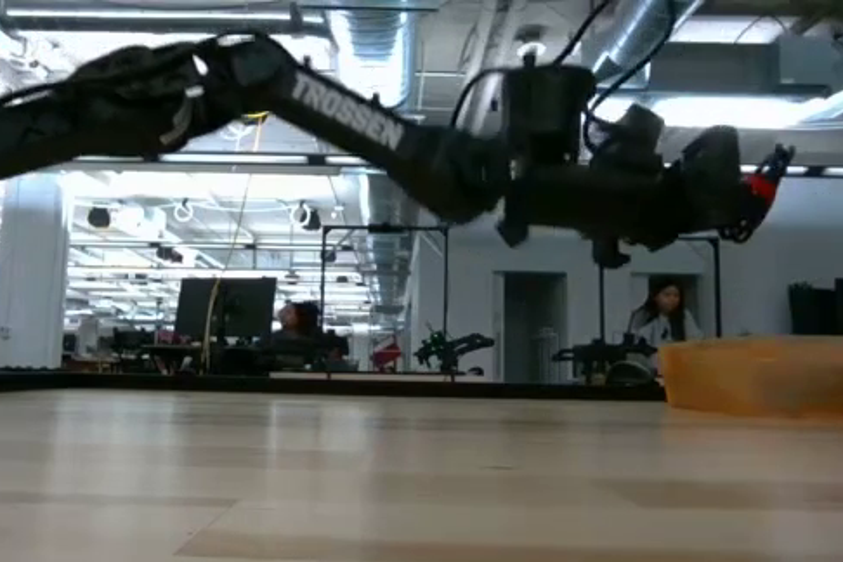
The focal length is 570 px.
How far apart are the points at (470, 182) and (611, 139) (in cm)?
16.8
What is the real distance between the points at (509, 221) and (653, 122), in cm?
15.0
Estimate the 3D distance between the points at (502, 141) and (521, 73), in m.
0.083
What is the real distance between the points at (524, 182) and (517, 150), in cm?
2.9
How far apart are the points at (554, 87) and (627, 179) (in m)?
0.094
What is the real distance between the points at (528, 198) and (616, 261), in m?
0.153
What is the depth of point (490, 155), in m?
0.428
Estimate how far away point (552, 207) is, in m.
0.451
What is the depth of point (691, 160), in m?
0.417
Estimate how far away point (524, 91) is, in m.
0.469
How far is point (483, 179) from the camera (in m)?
0.425
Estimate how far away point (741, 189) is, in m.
0.388
